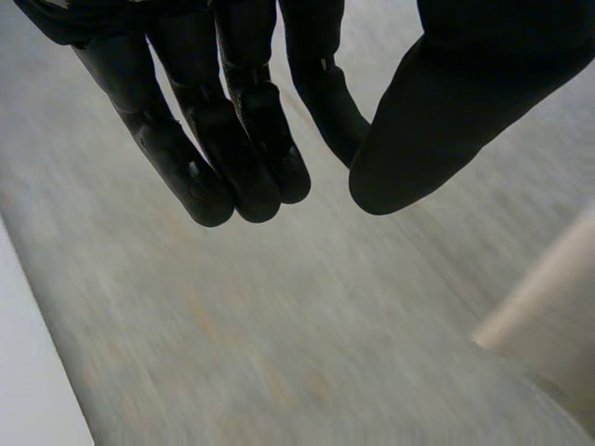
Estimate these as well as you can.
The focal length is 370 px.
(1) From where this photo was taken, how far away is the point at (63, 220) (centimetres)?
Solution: about 61.2 centimetres
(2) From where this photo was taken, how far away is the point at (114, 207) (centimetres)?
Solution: about 61.1 centimetres
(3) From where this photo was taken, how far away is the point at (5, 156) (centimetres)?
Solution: about 65.8 centimetres
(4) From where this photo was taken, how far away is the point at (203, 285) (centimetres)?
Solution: about 56.2 centimetres
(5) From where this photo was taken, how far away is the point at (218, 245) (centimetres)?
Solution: about 57.8 centimetres
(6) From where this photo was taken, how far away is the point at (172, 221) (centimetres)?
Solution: about 59.6 centimetres
